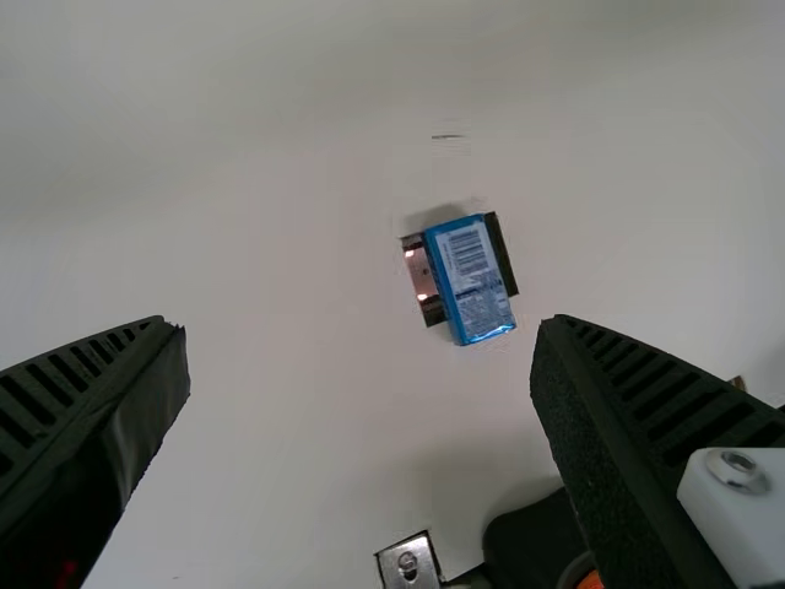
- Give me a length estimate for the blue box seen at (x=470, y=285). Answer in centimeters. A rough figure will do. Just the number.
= 8
